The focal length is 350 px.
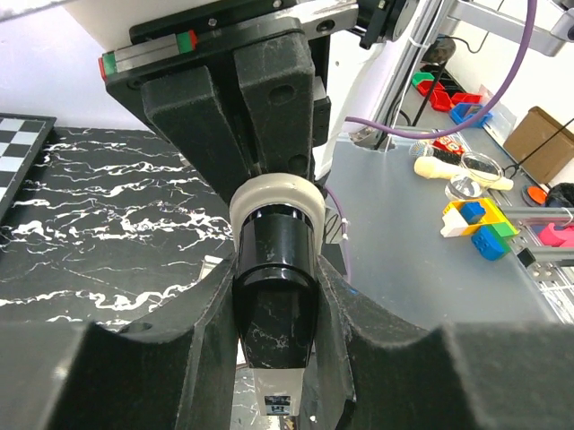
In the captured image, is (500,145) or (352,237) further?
(500,145)

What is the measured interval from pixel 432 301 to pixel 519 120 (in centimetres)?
237.0

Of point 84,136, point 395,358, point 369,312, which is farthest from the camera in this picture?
point 84,136

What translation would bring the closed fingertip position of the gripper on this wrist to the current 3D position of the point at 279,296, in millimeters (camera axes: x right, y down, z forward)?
(2, 6, -43)

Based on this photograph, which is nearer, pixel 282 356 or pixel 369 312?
pixel 369 312

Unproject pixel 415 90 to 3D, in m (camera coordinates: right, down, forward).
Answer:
(1.007, -0.953, 2.600)

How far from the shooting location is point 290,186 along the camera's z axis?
12.7 centimetres

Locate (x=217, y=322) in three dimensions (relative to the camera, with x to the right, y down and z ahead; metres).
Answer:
(-0.015, 0.025, 0.083)

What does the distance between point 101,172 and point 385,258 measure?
21.25 inches

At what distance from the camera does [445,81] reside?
9.252 feet

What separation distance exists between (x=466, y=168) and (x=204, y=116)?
31.43 inches

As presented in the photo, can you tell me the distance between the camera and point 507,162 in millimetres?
2345

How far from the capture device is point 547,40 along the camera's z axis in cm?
60.3

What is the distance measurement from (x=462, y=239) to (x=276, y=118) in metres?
0.698

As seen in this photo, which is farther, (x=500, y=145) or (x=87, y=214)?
(x=500, y=145)

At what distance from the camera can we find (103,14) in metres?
0.095

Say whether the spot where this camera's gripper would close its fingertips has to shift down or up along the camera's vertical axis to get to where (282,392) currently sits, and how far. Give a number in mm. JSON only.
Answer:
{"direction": "down", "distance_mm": 51}

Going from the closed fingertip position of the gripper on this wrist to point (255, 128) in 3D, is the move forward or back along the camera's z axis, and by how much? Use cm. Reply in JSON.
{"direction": "back", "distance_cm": 3.6}

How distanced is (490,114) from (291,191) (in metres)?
3.003

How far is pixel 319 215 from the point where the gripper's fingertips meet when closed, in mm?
29

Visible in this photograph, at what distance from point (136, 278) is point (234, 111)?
0.462 meters

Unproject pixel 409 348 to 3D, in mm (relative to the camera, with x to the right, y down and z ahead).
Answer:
(13, 13, 35)

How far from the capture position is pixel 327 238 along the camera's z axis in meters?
0.635

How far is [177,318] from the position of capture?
0.260ft

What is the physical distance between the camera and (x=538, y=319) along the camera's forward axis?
24.00 inches

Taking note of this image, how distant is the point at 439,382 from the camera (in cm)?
3.3

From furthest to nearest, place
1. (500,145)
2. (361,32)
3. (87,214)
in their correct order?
1. (500,145)
2. (87,214)
3. (361,32)
